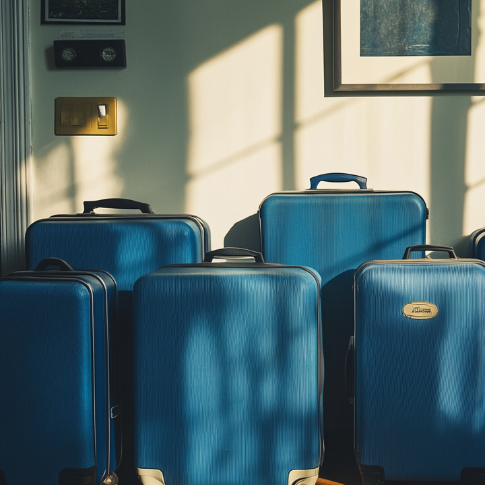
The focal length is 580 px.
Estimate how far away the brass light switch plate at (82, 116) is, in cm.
202.9
